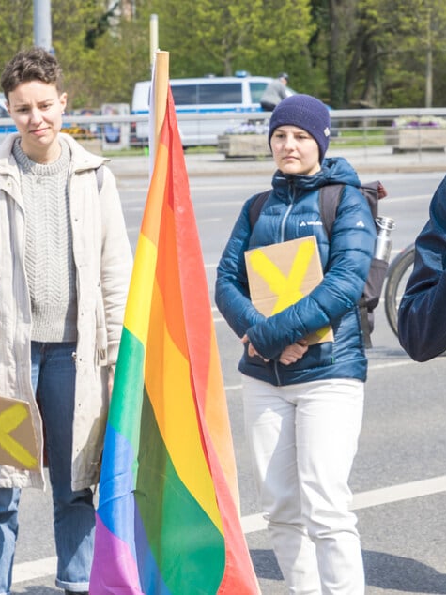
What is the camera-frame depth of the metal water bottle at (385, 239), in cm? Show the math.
Edge pixels: (385, 216), (383, 260)
Actual size across the line of sight ≈ 18.4 cm
Size in pixels = sqrt((385 - 383)^2 + (260 - 216)^2) = 44 px
Focal length ≈ 1350 px
Depth = focal length * actual size / size in pixels = 1350 * 18.4 / 44 = 564.5 cm
